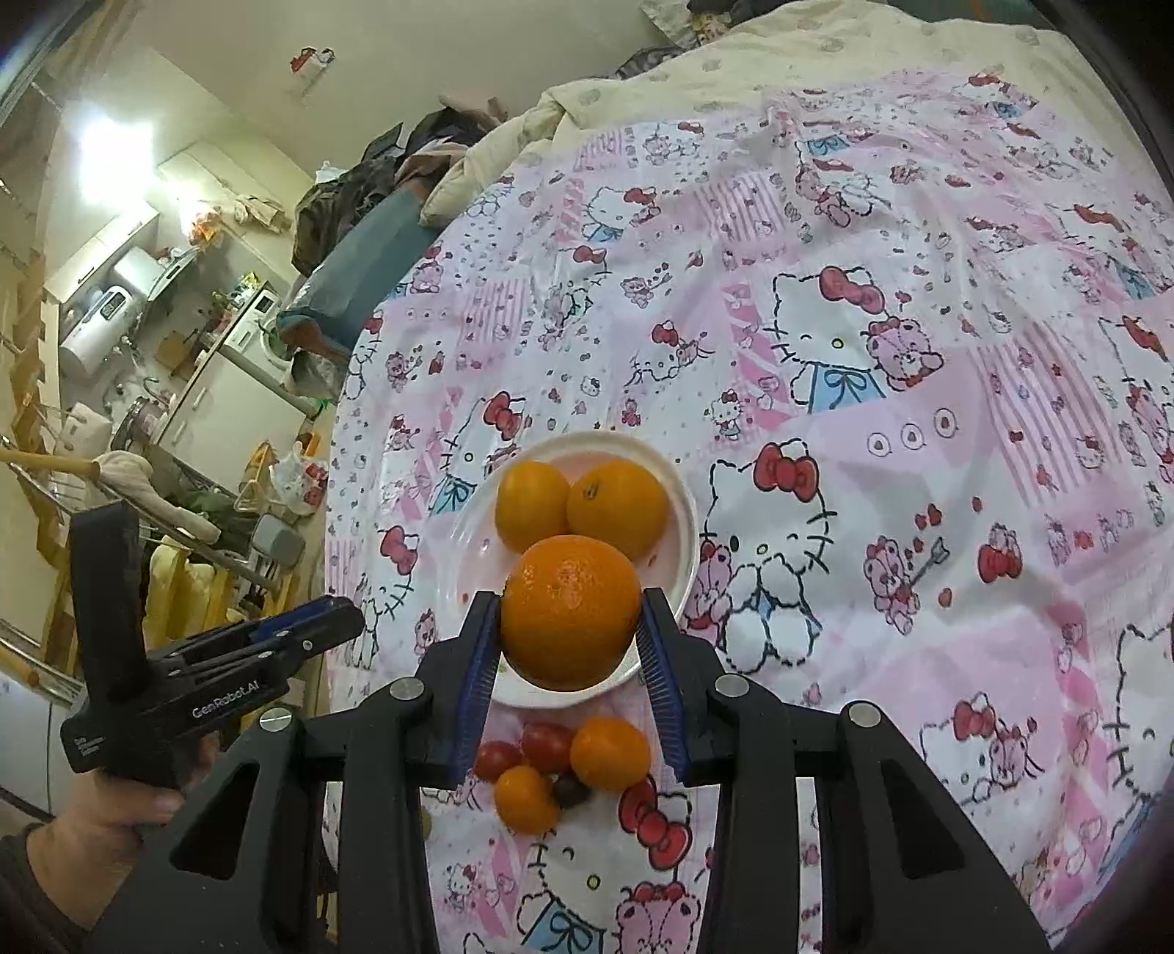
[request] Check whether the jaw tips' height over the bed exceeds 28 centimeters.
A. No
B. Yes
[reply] A
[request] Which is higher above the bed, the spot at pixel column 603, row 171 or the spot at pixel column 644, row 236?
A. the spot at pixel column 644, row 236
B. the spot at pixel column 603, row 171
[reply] B
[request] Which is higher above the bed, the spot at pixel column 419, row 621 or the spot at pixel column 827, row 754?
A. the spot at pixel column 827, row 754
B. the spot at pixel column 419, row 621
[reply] A
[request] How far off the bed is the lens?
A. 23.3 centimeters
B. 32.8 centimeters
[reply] A
